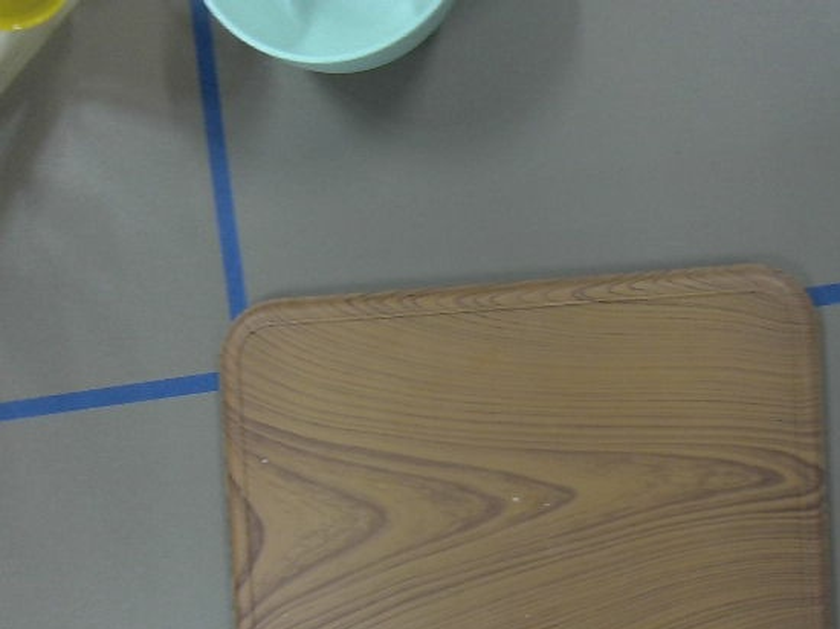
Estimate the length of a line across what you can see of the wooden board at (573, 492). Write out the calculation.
Physical size ≈ 29.7 cm
Endpoints: (231, 509), (823, 480)
Apparent size = √((823 - 231)² + (509 - 480)²) = 593 px
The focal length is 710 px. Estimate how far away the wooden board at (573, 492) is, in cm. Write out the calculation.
Distance = focal length × physical size / apparent size = 710 × 29.7 / 593 = 35.6 cm
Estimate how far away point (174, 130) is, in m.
0.381
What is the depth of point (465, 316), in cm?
35.6
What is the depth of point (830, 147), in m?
0.354
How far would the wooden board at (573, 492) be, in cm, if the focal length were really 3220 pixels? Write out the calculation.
Distance = focal length × physical size / apparent size = 3220 × 29.7 / 593 = 161.3 cm
